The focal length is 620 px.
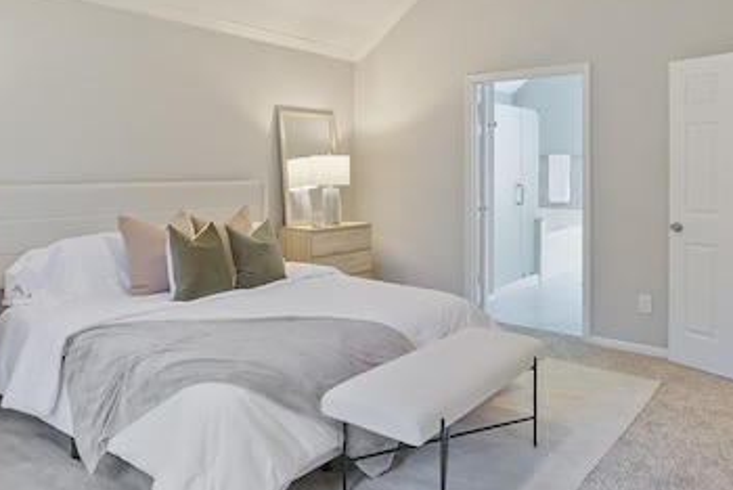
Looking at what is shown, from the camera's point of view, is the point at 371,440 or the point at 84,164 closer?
the point at 371,440

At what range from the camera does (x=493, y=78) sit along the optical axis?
5007mm

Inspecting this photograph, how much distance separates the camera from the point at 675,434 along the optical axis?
3.24 m

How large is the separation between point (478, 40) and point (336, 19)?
1.26 meters

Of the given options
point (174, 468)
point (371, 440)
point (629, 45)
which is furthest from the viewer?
point (629, 45)

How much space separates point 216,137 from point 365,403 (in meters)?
3.08

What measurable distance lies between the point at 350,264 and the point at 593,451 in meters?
2.91

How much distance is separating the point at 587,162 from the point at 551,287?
2.59 metres

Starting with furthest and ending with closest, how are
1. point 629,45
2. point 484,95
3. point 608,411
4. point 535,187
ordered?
point 535,187
point 484,95
point 629,45
point 608,411

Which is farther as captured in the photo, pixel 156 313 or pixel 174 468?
pixel 156 313

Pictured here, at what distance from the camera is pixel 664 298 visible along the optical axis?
443 centimetres

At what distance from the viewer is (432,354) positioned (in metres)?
2.84

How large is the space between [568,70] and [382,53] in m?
1.86

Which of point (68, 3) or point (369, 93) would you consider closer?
point (68, 3)

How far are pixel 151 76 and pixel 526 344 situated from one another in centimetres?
313

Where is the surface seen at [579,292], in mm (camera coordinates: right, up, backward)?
(2232, -462, -6713)

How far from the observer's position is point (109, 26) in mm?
4049

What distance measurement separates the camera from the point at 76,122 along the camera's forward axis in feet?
12.9

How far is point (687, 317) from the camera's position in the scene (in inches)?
166

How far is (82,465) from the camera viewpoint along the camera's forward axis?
2861mm

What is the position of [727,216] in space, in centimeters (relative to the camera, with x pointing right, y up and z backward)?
(225, 19, -394)

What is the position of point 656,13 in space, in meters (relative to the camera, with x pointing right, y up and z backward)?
(2.02, 1.62, -4.21)

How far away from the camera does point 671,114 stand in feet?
13.6
